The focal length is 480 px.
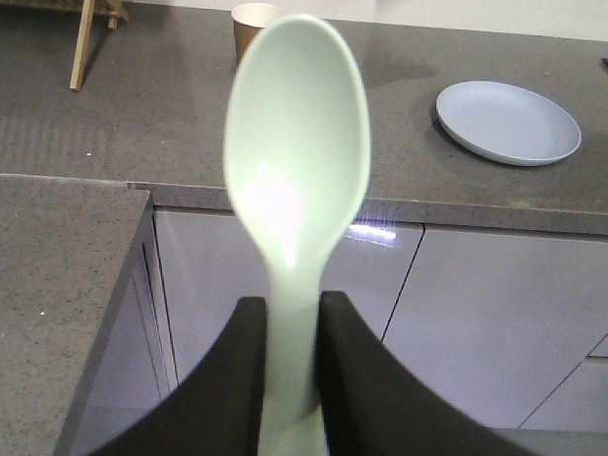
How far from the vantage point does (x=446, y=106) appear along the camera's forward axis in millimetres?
786

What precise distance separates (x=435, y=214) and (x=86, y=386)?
0.467 m

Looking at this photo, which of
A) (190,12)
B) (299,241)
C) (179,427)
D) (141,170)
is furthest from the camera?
(190,12)

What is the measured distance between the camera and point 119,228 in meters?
0.563

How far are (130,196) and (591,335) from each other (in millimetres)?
820

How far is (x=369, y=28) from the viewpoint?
1021 millimetres

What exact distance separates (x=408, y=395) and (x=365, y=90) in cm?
81.0

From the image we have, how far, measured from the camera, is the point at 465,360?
37.45 inches

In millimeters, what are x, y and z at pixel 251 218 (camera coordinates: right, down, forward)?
(-13, -2, 122)

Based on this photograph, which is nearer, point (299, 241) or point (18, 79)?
point (299, 241)

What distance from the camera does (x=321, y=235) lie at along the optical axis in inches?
4.76

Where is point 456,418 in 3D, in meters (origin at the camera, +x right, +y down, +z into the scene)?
(0.021, 0.027, 0.071)

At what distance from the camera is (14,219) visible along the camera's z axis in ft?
1.823

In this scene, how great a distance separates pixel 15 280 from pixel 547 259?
0.705 m

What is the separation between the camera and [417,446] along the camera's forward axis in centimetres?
6.2

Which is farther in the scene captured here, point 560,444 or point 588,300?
point 560,444

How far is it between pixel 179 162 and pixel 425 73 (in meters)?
0.511

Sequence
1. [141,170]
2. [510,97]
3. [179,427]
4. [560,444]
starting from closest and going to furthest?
[179,427] < [141,170] < [510,97] < [560,444]

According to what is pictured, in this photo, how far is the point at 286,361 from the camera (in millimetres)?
111

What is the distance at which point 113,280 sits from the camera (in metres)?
0.512

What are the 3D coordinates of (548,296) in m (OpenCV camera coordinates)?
(0.396, 0.110, 0.805)

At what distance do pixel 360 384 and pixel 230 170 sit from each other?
6.8 centimetres

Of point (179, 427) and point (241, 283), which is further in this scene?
point (241, 283)
